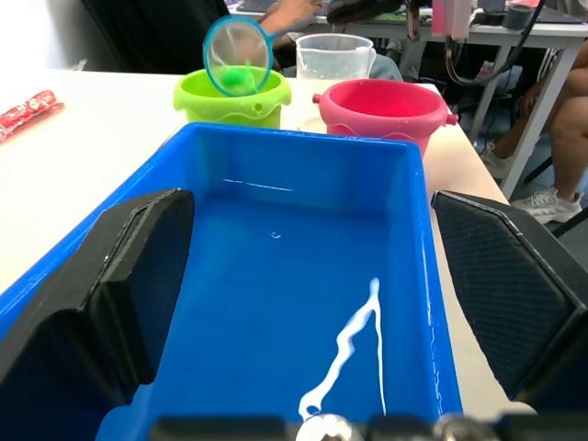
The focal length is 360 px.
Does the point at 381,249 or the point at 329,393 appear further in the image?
the point at 381,249

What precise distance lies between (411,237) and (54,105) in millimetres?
580

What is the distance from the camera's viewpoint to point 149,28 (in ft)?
3.003

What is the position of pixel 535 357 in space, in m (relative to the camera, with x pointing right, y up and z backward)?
(0.041, -0.024, -0.061)

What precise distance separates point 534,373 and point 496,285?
0.017 metres

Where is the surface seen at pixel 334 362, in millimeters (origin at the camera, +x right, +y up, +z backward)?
(22, -79, -195)

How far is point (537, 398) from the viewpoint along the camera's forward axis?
0.063 metres

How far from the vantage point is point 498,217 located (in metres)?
0.073

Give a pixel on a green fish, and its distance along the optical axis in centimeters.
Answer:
(242,77), 35.8 centimeters

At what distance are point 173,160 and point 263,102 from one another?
97 mm

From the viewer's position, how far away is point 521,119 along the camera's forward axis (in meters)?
1.412

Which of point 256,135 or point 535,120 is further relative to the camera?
point 535,120

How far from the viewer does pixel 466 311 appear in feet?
0.288

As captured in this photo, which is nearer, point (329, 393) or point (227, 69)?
point (329, 393)

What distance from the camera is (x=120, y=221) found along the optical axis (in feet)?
0.223

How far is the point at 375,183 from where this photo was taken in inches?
11.39

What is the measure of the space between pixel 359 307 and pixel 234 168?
16.1 cm

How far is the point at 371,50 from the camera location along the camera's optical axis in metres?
0.443
